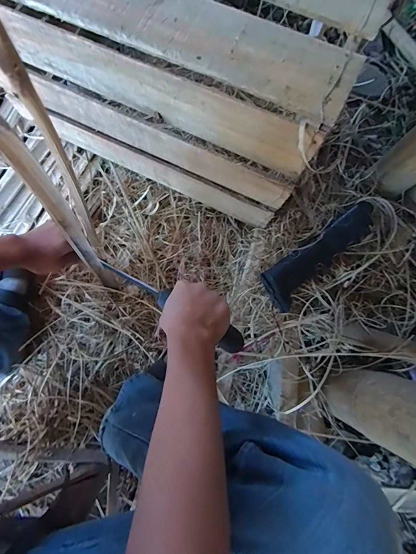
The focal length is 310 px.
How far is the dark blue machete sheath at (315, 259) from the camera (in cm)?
61.4
